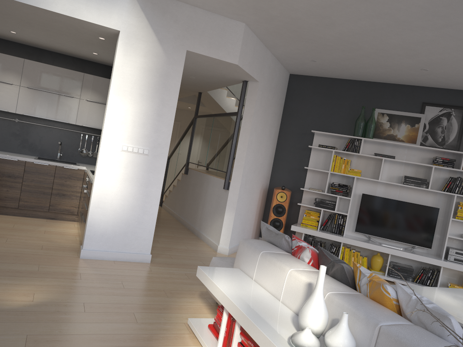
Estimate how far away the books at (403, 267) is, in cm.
600.6
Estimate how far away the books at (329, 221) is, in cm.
645.5
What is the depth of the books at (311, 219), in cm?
657.8
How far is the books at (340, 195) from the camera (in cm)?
639.9
